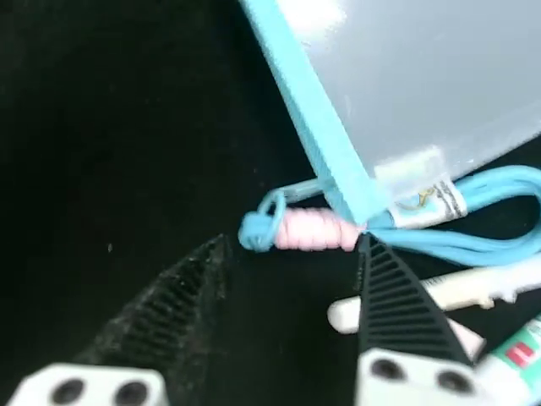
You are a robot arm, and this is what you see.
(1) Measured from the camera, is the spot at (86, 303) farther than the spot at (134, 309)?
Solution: Yes.
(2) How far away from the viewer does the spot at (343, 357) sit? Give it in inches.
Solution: 6.5 inches.
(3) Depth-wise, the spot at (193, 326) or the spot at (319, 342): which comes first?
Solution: The spot at (193, 326).
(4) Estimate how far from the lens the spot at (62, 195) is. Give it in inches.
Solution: 5.8 inches.
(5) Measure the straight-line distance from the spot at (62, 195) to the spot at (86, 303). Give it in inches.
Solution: 1.7 inches.
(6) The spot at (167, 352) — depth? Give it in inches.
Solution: 3.4 inches.
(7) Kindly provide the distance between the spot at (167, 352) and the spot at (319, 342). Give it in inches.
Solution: 3.6 inches.
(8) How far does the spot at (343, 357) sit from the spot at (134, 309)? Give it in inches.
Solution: 4.1 inches.
